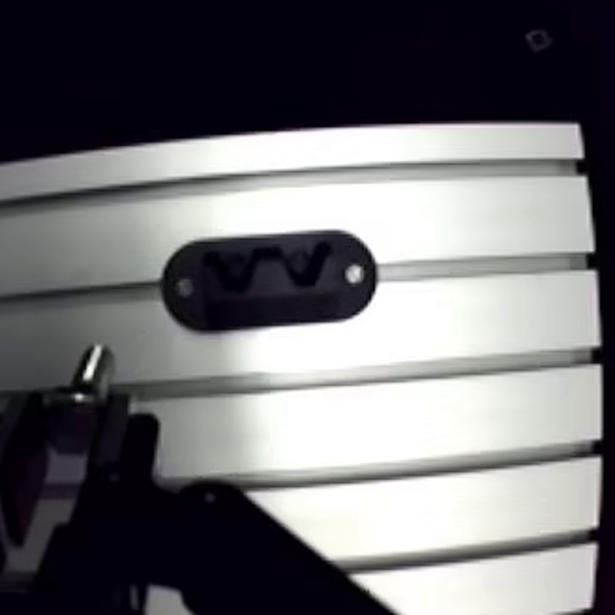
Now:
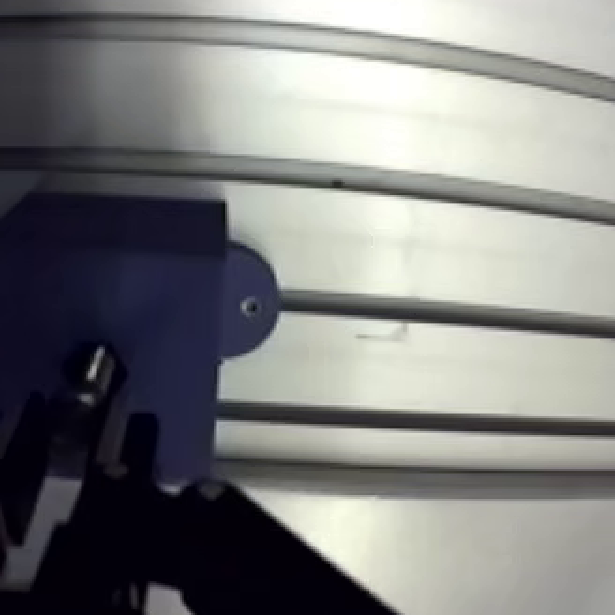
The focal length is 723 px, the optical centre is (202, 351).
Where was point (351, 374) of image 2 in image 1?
out of view
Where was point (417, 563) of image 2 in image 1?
out of view
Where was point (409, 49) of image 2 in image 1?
out of view
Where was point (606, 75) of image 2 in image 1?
hidden
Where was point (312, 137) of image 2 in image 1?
out of view
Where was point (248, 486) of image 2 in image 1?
out of view
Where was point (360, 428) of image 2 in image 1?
out of view
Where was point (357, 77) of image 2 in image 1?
out of view
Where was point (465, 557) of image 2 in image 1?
out of view
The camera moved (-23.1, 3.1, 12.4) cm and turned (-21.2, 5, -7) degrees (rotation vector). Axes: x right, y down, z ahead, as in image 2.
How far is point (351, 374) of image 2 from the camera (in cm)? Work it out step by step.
In image 1: out of view, so can't triangulate
Depth by eye ≈ 28.8 cm
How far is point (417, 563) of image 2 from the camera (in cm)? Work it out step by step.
In image 1: out of view, so can't triangulate
Depth by eye ≈ 31.7 cm
